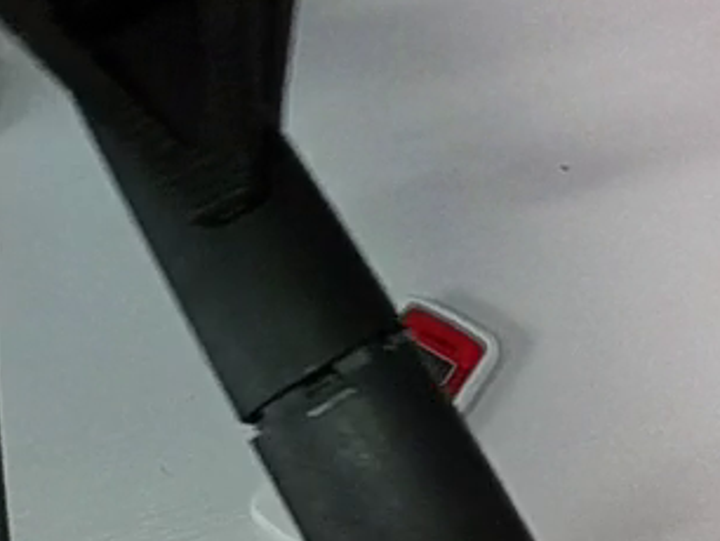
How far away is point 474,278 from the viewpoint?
41.3cm

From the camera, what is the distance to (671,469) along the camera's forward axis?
356 millimetres

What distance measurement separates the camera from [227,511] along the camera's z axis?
359 mm

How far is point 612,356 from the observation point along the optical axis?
387 mm

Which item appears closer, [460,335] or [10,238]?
[460,335]

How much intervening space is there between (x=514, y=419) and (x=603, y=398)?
0.149 feet

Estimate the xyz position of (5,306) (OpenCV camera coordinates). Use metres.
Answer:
(-0.198, 0.020, 0.424)

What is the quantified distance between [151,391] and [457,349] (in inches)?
5.99

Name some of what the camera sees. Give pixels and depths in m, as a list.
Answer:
- remote (302,311): 0.155 m

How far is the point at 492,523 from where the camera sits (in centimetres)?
14.3

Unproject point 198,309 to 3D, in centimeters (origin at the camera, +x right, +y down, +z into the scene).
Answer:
(-3.3, 0.8, 16.1)

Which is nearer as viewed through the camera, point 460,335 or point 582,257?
point 460,335

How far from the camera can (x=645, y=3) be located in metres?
0.51

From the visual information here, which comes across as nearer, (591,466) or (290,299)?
(290,299)

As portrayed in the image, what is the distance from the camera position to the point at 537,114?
46.6 cm

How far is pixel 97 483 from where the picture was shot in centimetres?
36.9

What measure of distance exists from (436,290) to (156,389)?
150 mm

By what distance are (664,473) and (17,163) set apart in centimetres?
41.4
